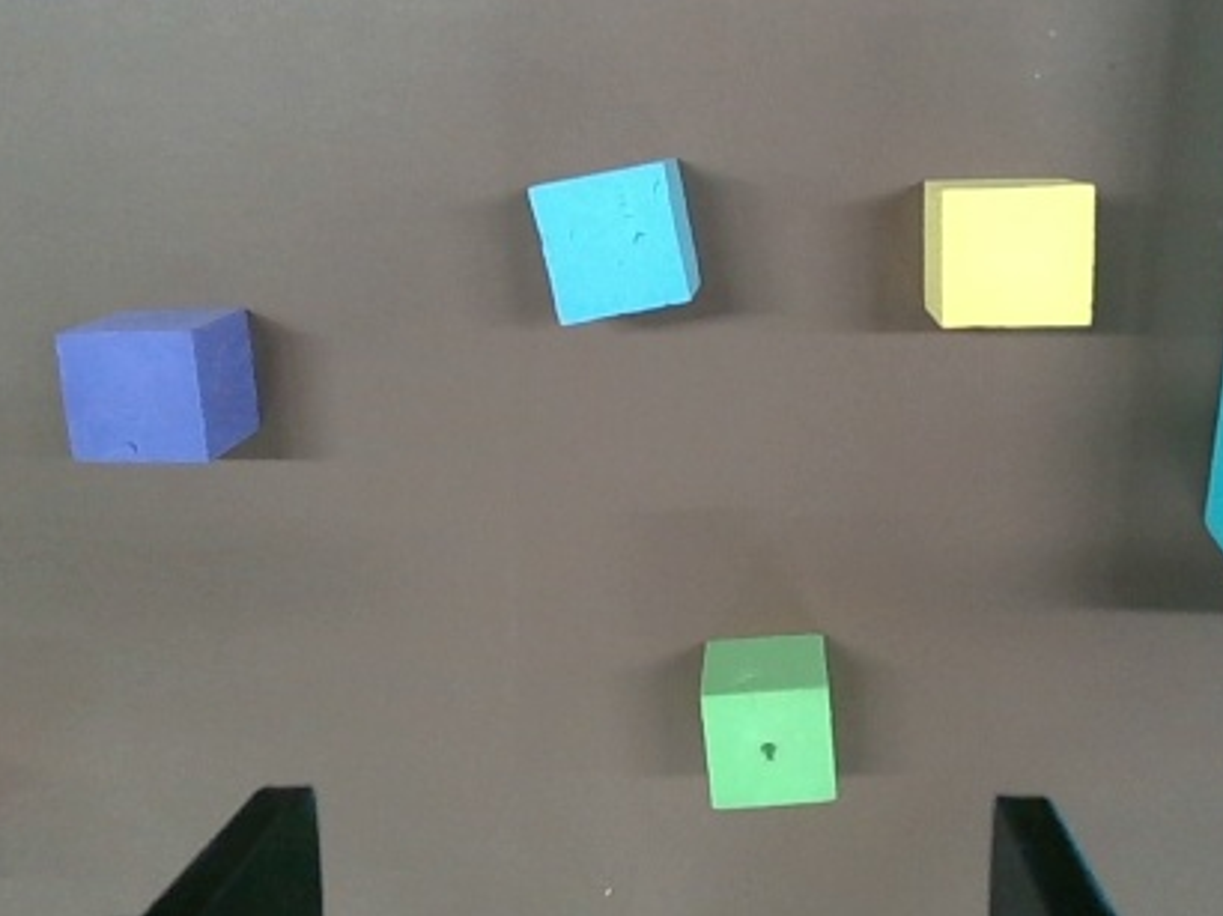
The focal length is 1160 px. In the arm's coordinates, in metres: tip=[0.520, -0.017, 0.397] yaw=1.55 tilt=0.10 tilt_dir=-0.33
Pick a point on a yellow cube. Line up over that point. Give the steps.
Yellow cube: at (1009, 240)
Where the gripper would land: (735, 350)
Gap right in the picture ≈ 0.117 m
Gap up in the picture ≈ 0.055 m
Picture right, in the arm's axes = (cos(yaw), sin(yaw)) = (cos(1.55), sin(1.55)) = (0.021, 1.000)
Picture up, in the arm's axes = (-sin(yaw), cos(yaw)) = (-1.000, 0.021)
Move = gap right × picture right + gap up × picture up = 0.117 × (0.021, 1.000) + 0.055 × (-1.000, 0.021) = (-0.053, 0.118) m
Goal = tip + move = (0.520, -0.017) + (-0.053, 0.118) = (0.467, 0.101) m
Distance to move = √((-0.053)² + 0.118²) = 0.129 m
Lined up before the move (within 0.02 m)? 0.129 ≥ 0.02, so no
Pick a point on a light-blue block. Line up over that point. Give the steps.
Light-blue block: at (618, 234)
Where the gripper would land: (735, 350)
Gap right in the picture ≈ -0.046 m
Gap up in the picture ≈ 0.060 m
Picture right, in the arm's axes = (cos(yaw), sin(yaw)) = (cos(1.55), sin(1.55)) = (0.021, 1.000)
Picture up, in the arm's axes = (-sin(yaw), cos(yaw)) = (-1.000, 0.021)
Move = gap right × picture right + gap up × picture up = -0.046 × (0.021, 1.000) + 0.060 × (-1.000, 0.021) = (-0.061, -0.045) m
Goal = tip + move = (0.520, -0.017) + (-0.061, -0.045) = (0.459, -0.062) m
Distance to move = √((-0.061)² + (-0.045)²) = 0.076 m
Lined up before the move (within 0.02 m)? 0.076 ≥ 0.02, so no
